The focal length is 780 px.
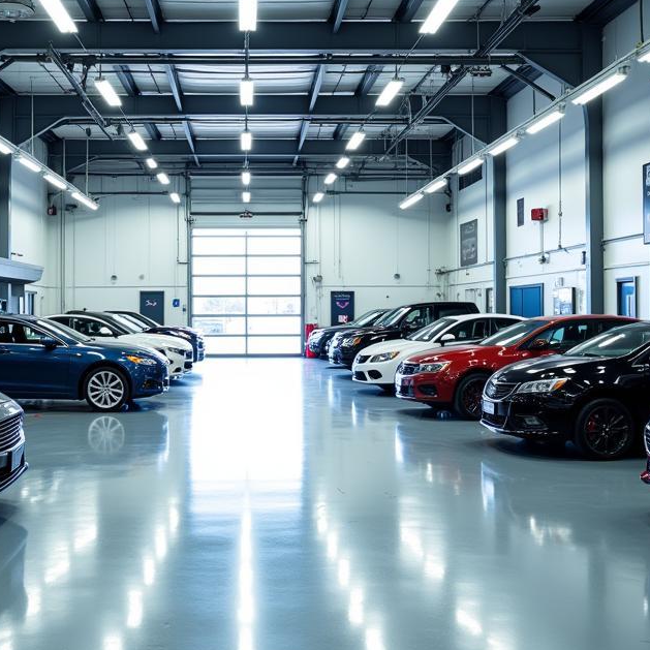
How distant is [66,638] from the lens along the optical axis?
3.23 m

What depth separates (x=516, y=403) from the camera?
25.2 ft

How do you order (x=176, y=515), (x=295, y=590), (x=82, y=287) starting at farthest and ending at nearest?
1. (x=82, y=287)
2. (x=176, y=515)
3. (x=295, y=590)

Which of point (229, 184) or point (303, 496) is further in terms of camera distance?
point (229, 184)

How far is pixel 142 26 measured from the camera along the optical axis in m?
14.7

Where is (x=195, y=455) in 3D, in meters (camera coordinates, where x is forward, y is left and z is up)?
(7.65, 1.27, -1.28)

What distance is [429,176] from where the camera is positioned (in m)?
28.0

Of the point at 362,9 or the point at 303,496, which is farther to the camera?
the point at 362,9

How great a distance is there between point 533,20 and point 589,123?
2376mm

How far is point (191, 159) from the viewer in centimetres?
2695

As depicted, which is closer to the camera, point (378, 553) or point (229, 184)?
point (378, 553)

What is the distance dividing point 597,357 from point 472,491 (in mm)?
2458

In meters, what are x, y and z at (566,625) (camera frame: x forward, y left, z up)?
(3.58, -1.05, -1.32)

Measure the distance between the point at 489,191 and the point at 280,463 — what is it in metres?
17.5

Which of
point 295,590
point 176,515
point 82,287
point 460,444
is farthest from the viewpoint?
point 82,287

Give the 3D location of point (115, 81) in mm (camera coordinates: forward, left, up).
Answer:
(18872, 5171, 6018)

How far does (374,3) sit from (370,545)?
12169 mm

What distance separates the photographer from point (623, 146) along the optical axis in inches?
621

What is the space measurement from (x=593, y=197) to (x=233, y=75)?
8646 millimetres

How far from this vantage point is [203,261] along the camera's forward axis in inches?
1097

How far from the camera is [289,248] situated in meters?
28.2

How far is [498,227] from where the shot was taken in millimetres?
22107

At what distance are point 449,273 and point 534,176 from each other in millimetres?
8044
